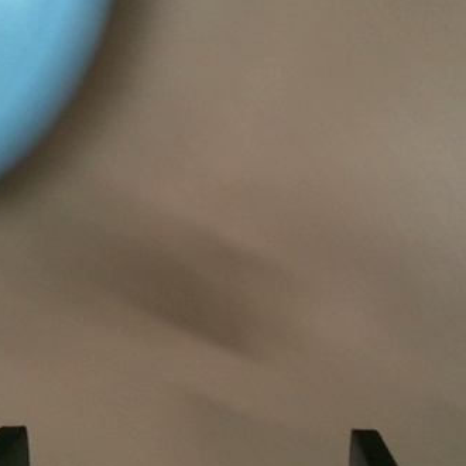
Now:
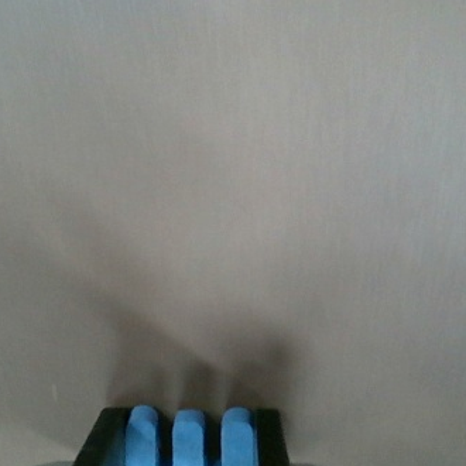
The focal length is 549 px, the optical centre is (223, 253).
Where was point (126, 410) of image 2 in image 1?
on the gripper
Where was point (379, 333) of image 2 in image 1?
out of view
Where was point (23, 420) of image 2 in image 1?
out of view
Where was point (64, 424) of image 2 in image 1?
out of view
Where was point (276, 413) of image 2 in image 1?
on the gripper
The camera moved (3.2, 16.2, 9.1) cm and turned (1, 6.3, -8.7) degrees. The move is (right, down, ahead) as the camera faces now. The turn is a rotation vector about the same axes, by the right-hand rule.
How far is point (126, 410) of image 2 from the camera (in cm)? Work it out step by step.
In image 1: it moves with the camera, so can't triangulate
Depth ≈ 15.6 cm
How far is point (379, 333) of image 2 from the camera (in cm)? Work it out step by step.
In image 1: out of view, so can't triangulate
Depth ≈ 15.1 cm
